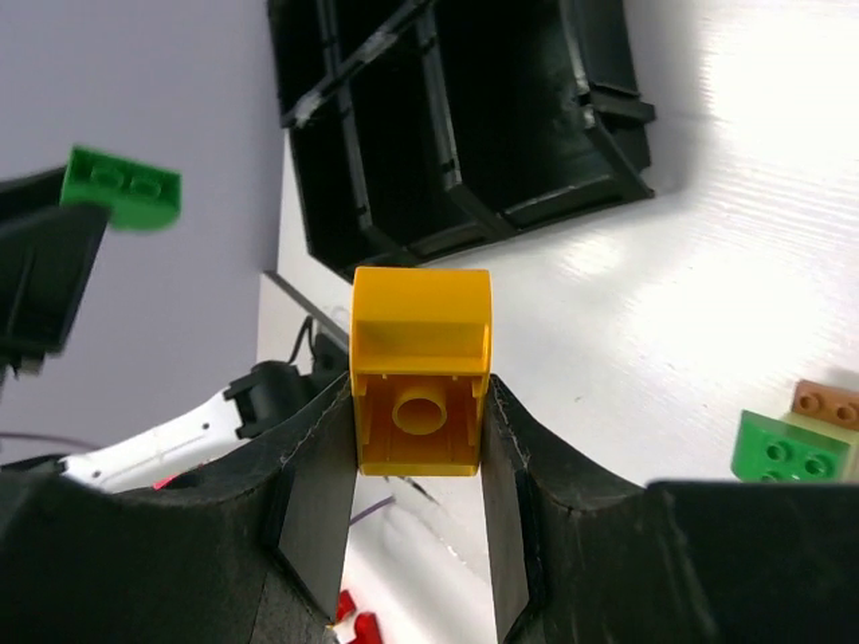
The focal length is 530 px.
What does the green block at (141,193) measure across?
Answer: Approx. 3.2 cm
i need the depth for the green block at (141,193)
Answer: Approx. 24.6 cm
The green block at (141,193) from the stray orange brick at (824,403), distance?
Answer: Approx. 35.5 cm
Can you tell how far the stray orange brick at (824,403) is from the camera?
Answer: Approx. 26.8 cm
